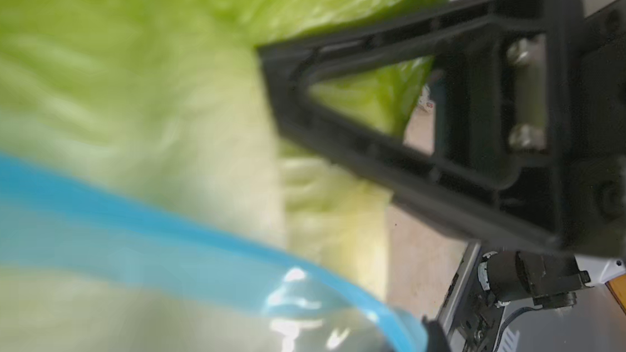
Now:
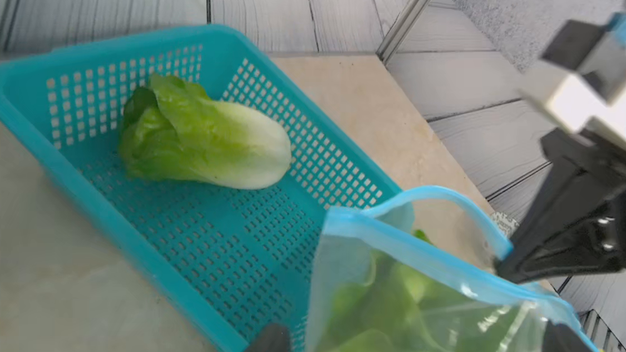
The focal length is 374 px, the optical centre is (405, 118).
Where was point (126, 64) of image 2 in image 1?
out of view
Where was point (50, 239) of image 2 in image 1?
out of view
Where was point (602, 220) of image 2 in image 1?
moved
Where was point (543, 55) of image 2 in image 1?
moved
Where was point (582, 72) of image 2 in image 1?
moved
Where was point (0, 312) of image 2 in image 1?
out of view
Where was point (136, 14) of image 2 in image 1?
out of view
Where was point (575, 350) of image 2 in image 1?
on the gripper
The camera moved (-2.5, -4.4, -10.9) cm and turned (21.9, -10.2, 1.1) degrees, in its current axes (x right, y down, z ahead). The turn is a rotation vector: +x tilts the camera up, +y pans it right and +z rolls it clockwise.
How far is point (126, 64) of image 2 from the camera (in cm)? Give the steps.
Match in image 1: out of view, so can't triangulate
Depth by eye ≈ 36.9 cm
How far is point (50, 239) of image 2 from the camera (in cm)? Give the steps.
Match in image 1: out of view, so can't triangulate
Depth by eye ≈ 32.5 cm
